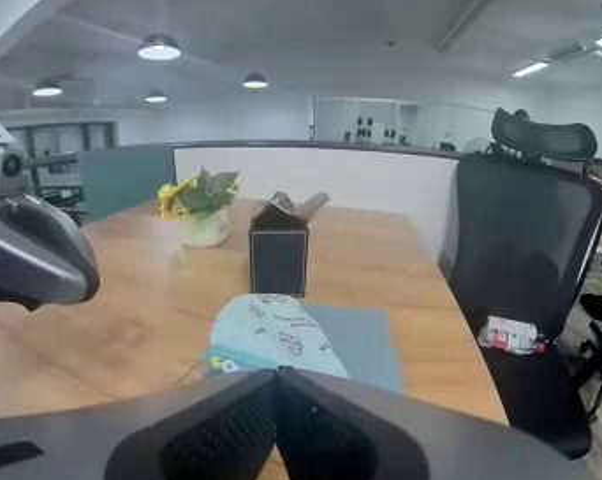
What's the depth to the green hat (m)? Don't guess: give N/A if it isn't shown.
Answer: N/A
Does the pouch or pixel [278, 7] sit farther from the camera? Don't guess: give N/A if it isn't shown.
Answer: Pixel [278, 7].
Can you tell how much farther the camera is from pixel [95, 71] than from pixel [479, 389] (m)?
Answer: Roughly 3.32 m.
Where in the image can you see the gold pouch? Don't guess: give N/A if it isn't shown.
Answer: N/A
